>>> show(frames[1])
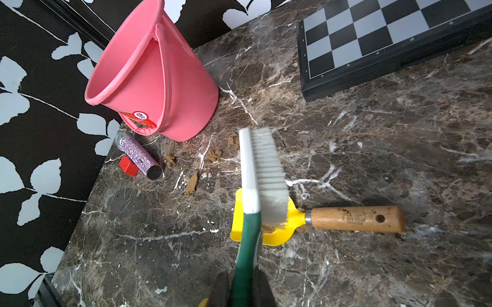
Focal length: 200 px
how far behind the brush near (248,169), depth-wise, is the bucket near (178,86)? Around 214 mm.
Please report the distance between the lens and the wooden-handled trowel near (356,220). Around 192 mm.
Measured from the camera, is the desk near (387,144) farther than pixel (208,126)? Nope.
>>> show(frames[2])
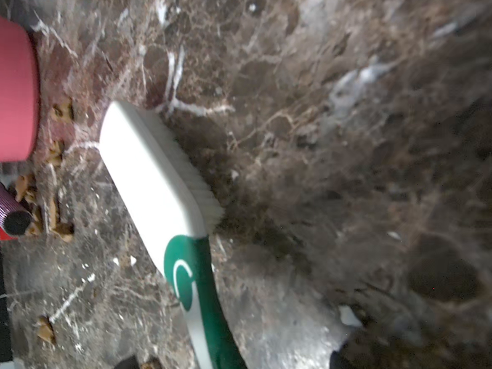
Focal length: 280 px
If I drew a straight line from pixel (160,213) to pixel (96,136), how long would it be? Around 147 mm.
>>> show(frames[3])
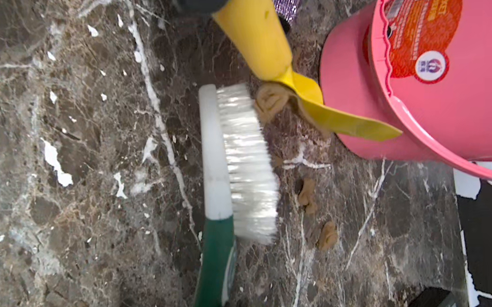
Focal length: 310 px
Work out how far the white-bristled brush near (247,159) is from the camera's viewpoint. Around 129 mm.
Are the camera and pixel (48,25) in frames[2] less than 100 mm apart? Nope.
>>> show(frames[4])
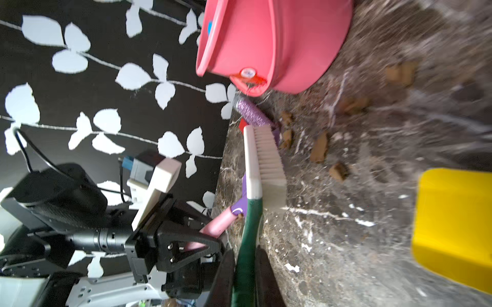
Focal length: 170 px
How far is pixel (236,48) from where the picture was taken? Around 212 mm.
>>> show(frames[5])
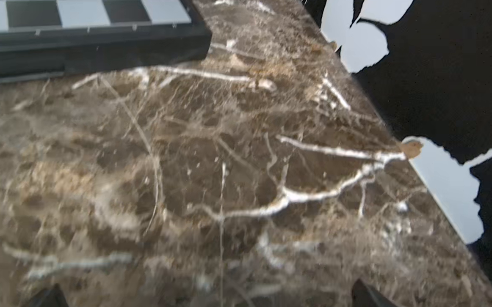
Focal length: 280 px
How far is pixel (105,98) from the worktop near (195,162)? Around 79 mm.
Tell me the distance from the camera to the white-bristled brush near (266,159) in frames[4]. Around 131 mm.
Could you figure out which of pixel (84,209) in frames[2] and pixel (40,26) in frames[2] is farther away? Pixel (40,26) in frames[2].
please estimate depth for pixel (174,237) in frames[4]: Around 215 mm.
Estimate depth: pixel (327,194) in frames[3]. Around 356 mm.
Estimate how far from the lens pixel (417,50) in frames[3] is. Around 269 mm.
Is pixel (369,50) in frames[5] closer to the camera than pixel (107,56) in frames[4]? Yep.
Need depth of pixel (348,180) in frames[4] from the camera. Around 208 mm.
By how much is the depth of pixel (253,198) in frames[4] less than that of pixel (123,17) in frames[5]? 92 mm.
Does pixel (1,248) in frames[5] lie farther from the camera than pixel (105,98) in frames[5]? Nope.
